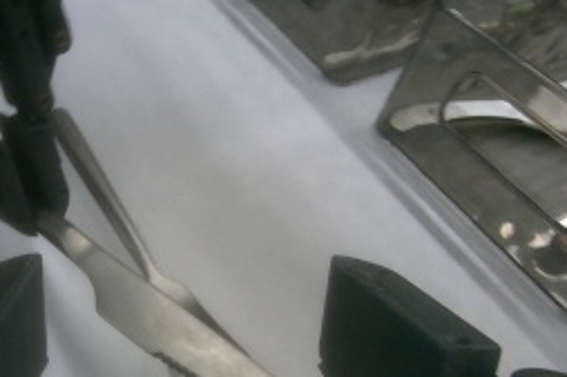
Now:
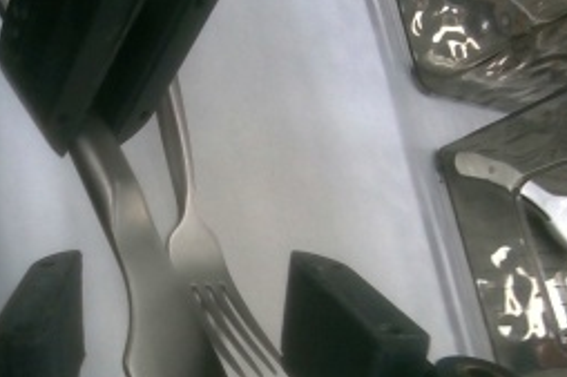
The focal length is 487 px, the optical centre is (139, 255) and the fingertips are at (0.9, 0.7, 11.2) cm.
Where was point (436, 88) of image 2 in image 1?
[352, 76]
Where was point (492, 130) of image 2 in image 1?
[404, 83]
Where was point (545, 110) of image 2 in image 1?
[425, 48]
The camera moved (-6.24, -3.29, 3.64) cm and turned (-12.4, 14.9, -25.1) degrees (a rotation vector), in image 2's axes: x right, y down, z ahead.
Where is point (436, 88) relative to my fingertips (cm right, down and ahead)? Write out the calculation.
Match in image 1: (352, 76)
Lens distortion: small
Without the rotation = (352, 76) rotated by (12.4, -14.9, 25.1) degrees = (304, 56)
Shift in x = 304 - 436 = -132 px
Pixels from centre = 304 - 139 = 165 px
Depth = (focal length × move right - pixels from centre × move ahead) / shift = (487 × (-6.24) - 165 × 3.64) / (-132) = (-3038.88 - 600.6) / (-132) = -3639.48 / (-132) = 27.6 cm
Right of the camera ≈ 17.0 cm
Down from the camera ≈ -9.6 cm
From the fingertips = (right, down, depth) - fingertips = (17.0, -9.6, 27.6) - (0.9, 0.7, 11.2) = (16.1, -10.3, 16.4) cm
Is that point where the fingertips would close? no
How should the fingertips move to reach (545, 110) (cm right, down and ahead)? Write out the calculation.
Match in image 1: (425, 48)
Lens distortion: small
Without the rotation = (425, 48) rotated by (12.4, -14.9, 25.1) degrees = (371, 66)
Shift in x = 371 - 545 = -174 px
Pixels from centre = 371 - 139 = 232 px
Depth = (focal length × move right - pixels from centre × move ahead) / shift = (487 × (-6.24) - 232 × 3.64) / (-174) = (-3038.88 - 844.48) / (-174) = -3883.36 / (-174) = 22.3 cm
Right of the camera ≈ 18.8 cm
Down from the camera ≈ -6.7 cm
From the fingertips = (right, down, depth) - fingertips = (18.8, -6.7, 22.3) - (0.9, 0.7, 11.2) = (17.9, -7.4, 11.1) cm
Is that point where the fingertips would close? no
